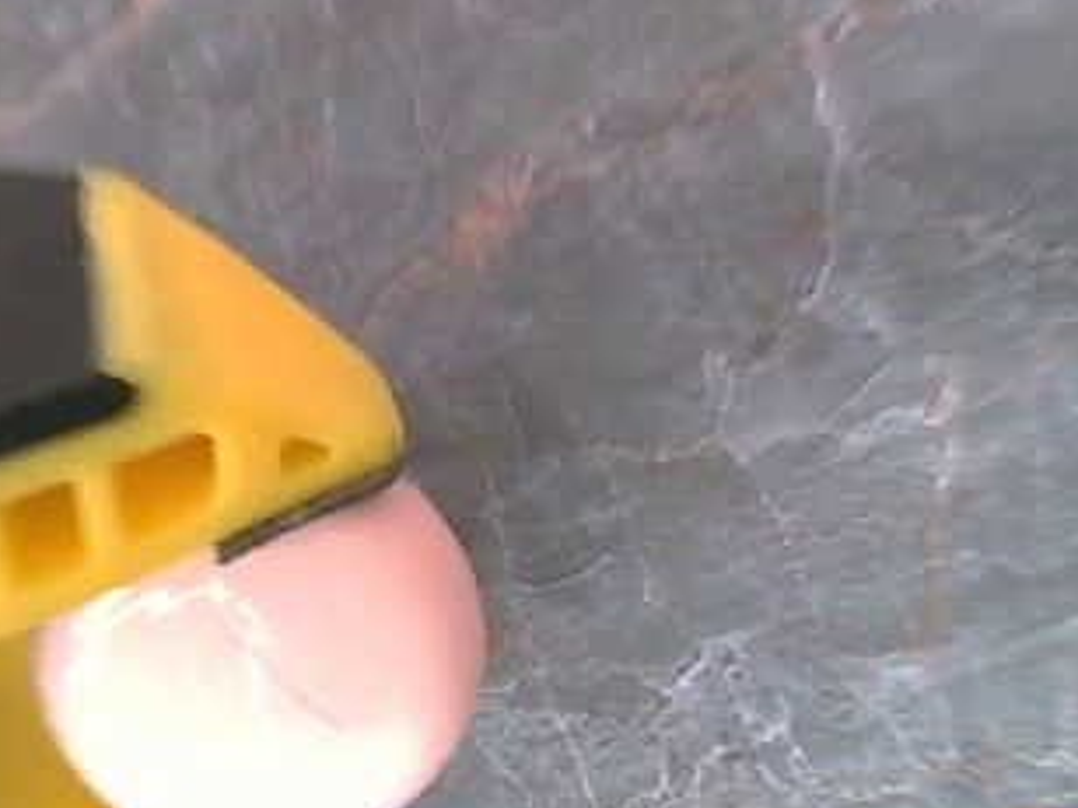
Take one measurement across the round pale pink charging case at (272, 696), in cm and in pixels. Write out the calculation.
Real size ≈ 4.7 cm
Edges: (75, 768), (479, 621)
Size in the image = √((479 - 75)² + (768 - 621)²) = 430 px
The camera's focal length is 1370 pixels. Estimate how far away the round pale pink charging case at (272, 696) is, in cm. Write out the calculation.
Depth = focal length × real size / size in the image = 1370 × 4.7 / 430 = 15.0 cm
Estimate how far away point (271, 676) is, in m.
0.140
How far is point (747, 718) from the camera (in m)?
0.198
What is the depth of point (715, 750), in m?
0.199
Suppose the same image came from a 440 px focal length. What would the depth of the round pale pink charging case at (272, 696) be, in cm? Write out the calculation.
Depth = focal length × real size / size in the image = 440 × 4.7 / 430 = 4.8 cm
